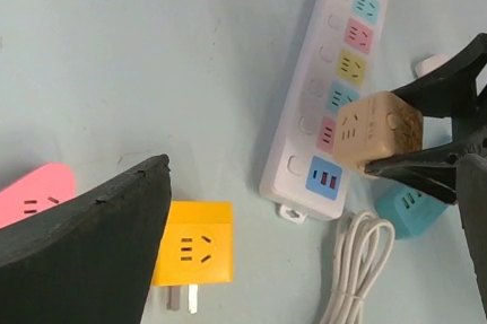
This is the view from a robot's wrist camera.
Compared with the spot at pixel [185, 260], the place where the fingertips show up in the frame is higher.
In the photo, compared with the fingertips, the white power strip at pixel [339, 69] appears higher.
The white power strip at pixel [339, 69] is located 36.1 cm from the end effector's fingertips.
